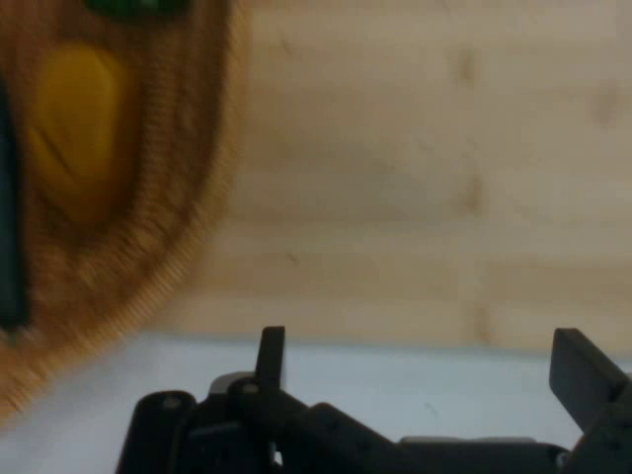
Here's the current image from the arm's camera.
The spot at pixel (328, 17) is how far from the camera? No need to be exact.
14 inches.
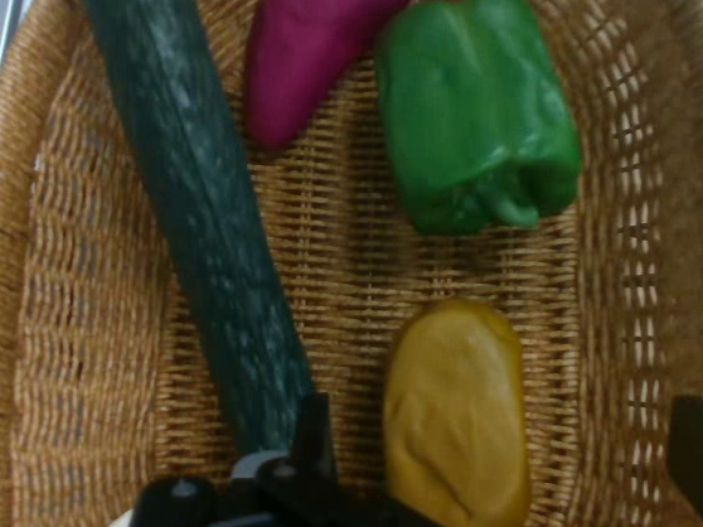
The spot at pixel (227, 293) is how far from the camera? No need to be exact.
11 inches.
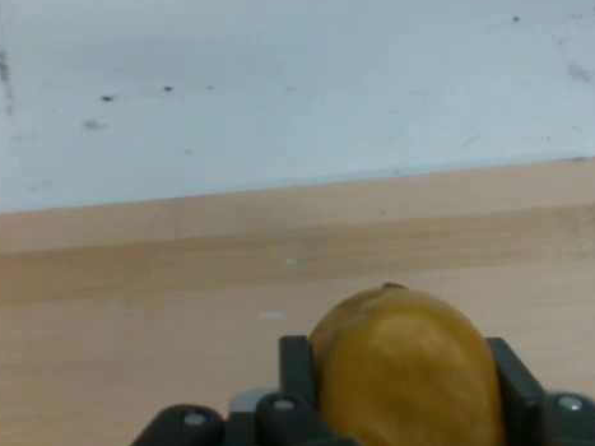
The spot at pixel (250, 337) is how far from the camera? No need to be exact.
12 inches.
